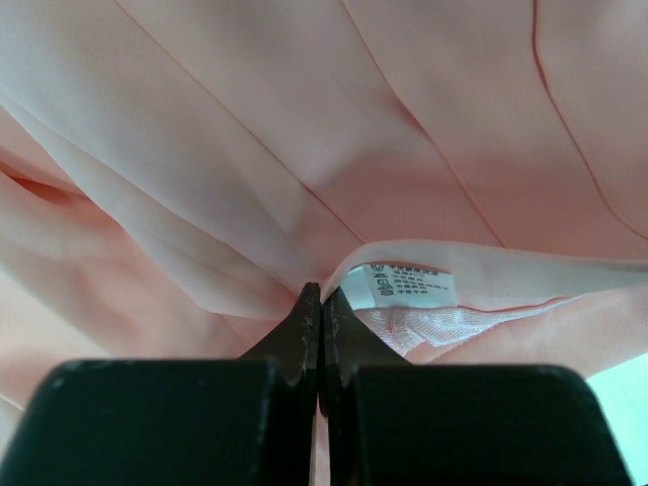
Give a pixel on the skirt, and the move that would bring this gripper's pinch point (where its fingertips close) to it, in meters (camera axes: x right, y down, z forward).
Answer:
(305, 122), offset (-0.005, -0.055, -0.023)

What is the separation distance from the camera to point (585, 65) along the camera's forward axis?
0.412 ft

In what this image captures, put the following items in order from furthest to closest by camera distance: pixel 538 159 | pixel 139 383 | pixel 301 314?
pixel 538 159 → pixel 301 314 → pixel 139 383

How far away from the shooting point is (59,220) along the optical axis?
0.14 metres

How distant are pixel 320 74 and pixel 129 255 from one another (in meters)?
0.10

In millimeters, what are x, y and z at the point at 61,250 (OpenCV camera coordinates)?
(-96, 4, 142)

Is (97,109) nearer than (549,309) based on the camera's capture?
Yes

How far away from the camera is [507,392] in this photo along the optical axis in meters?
0.03

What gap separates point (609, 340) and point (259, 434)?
0.16 meters

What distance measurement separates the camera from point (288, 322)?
103 millimetres

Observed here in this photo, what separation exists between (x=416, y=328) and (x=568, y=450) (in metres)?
0.11

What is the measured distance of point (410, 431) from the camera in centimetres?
3.1

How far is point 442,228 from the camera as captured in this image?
5.49 inches

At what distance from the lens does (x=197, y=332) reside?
6.62 inches

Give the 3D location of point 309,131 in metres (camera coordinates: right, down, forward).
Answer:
(-0.005, -0.035, 0.127)

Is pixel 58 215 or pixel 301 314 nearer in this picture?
pixel 301 314

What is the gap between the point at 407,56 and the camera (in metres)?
0.12

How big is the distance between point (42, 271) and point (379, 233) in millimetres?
123
